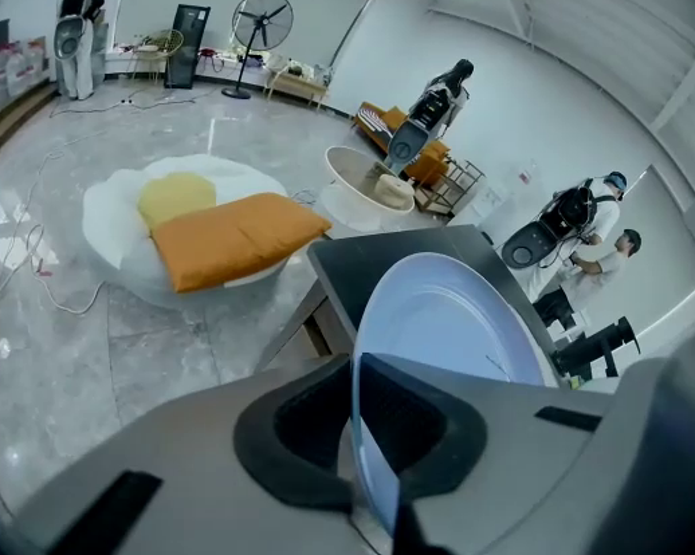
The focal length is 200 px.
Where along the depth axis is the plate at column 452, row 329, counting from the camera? 17.9 centimetres
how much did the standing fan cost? The photo doesn't show what the fan cost, so I can't tell.
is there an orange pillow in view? Yes, there is.
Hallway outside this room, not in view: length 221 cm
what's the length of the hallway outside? The hallway outside is 221 cm long.
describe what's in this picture A gripper holds a pale plate by a dark tabletop in a bright room with a cushioned round seat, a standing fan and several people, some wearing backpack-like gear.
